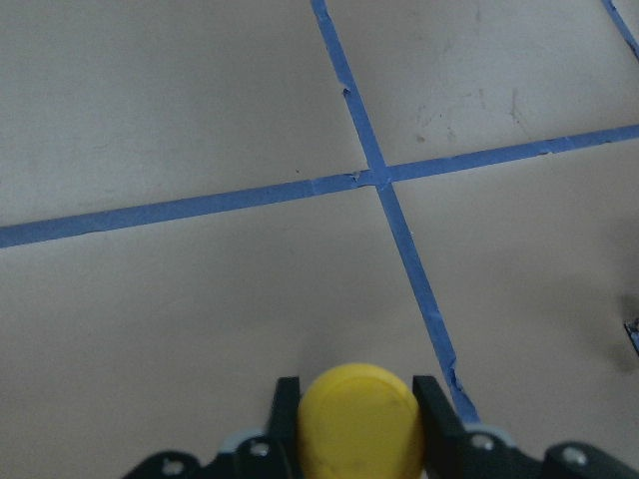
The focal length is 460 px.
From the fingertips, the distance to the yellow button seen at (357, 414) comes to 25 mm.
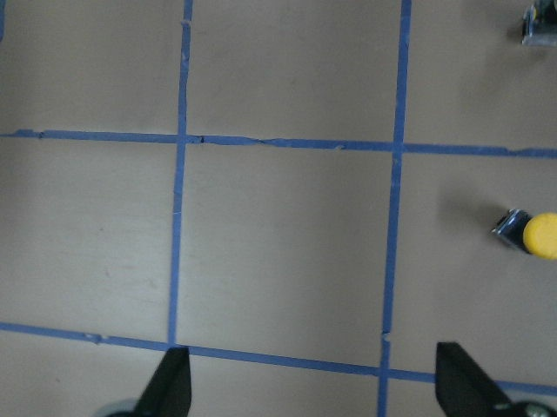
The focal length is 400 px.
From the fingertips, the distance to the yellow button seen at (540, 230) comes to 266 mm.
